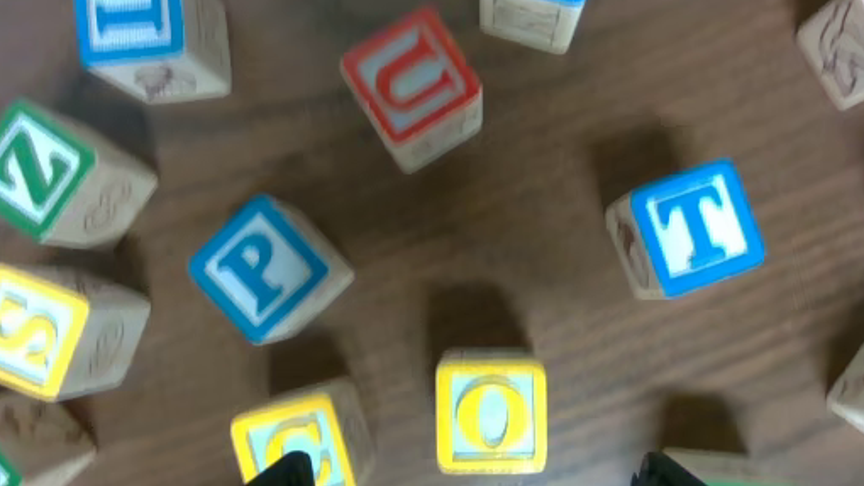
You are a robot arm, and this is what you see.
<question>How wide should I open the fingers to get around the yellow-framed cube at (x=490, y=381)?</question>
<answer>2.9 centimeters</answer>
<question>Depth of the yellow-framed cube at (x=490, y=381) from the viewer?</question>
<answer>15.0 centimeters</answer>
